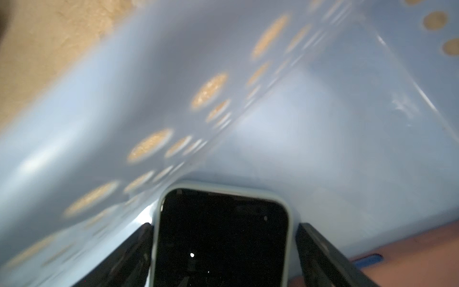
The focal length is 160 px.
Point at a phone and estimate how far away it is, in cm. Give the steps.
Position in the image: (222, 239)
Opposite edges: (154, 234), (291, 234)
Size in pixels = 291 − 154 = 137 px
Physical size ≈ 7.4 cm
Distance from the camera = focal length × physical size / size in pixels = 160 × 7.4 / 137 = 8.6 cm
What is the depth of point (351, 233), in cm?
9.7
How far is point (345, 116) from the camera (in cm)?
9.5
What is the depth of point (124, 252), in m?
0.072
